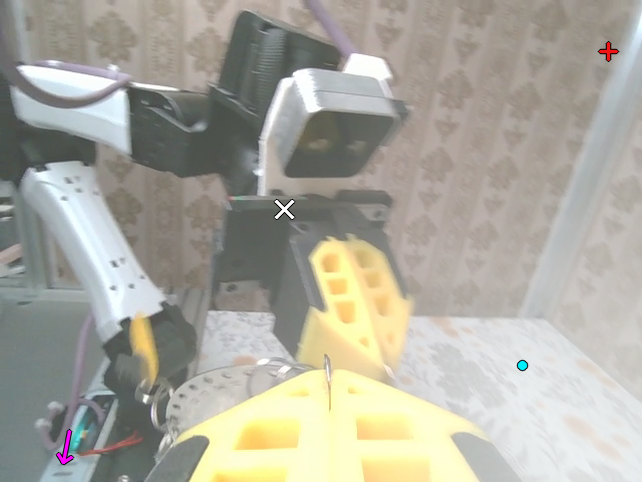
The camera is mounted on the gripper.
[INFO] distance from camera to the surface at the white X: 186 millimeters
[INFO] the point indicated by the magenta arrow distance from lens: 412 millimeters
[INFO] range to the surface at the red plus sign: 707 millimeters
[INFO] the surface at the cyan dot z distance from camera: 679 millimeters
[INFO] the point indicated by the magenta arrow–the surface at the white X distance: 425 millimeters
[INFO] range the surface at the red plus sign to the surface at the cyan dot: 588 millimeters
